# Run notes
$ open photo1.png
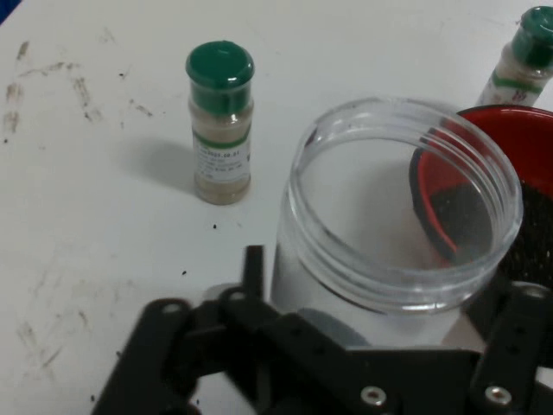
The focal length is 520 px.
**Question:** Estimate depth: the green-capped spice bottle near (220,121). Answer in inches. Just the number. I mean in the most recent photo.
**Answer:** 11.5

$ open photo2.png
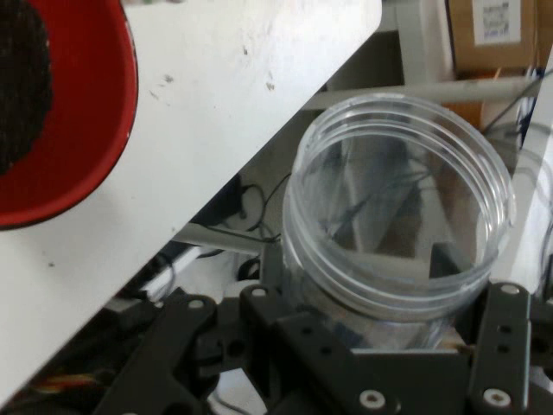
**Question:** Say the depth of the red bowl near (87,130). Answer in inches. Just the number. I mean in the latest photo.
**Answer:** 11.4

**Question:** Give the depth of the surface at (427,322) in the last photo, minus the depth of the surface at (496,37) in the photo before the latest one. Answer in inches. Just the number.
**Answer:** -13.3

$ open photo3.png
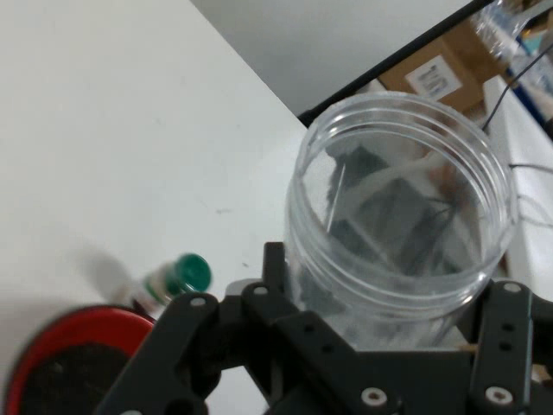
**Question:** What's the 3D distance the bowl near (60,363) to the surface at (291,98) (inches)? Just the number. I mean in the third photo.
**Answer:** 36.9

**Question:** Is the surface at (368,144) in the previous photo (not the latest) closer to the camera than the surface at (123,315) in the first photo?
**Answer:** yep

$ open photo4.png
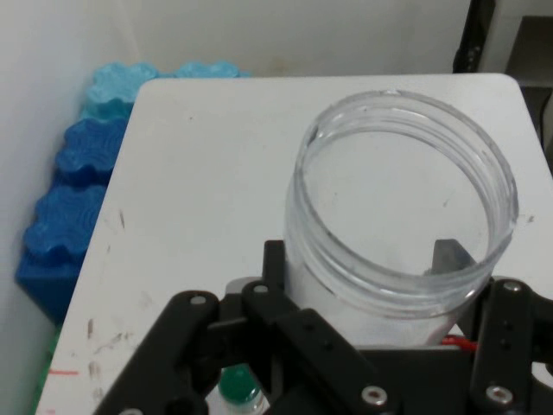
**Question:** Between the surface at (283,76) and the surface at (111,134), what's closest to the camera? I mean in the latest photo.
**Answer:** surface at (111,134)

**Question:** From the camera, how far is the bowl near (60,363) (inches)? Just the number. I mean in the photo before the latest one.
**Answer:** 16.4

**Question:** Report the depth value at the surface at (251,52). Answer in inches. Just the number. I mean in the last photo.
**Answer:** 48.2

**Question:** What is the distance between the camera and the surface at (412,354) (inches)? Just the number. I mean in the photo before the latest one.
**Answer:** 4.7

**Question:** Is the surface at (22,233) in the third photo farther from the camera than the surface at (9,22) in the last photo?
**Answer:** nope

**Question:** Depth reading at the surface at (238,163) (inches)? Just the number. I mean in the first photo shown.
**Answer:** 12.6

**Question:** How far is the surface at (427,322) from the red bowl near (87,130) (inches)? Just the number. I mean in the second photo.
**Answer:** 8.5

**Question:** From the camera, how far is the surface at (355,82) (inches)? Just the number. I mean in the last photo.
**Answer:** 33.0

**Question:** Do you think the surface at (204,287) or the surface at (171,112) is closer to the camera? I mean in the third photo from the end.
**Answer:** surface at (171,112)

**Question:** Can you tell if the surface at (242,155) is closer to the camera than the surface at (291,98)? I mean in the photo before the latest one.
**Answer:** yep

